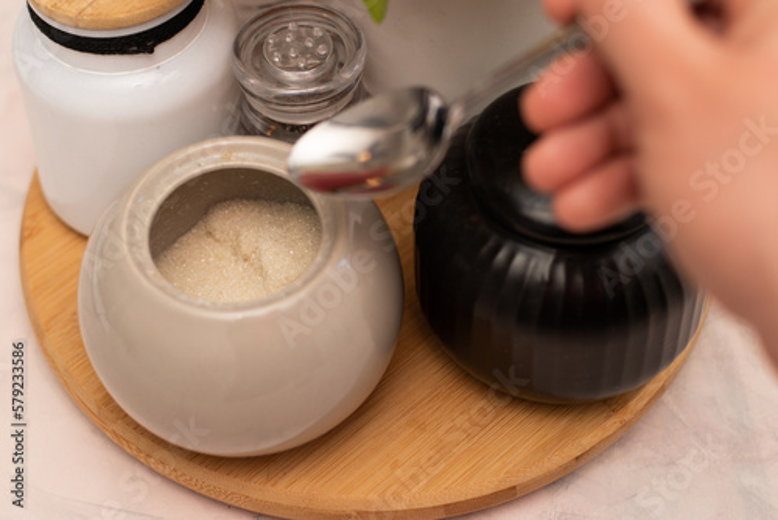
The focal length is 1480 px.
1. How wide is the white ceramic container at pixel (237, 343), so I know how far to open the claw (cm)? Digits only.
10.0
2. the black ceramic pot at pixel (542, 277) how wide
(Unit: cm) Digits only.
9.5
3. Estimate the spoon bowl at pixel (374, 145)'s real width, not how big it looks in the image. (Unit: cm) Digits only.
2.7
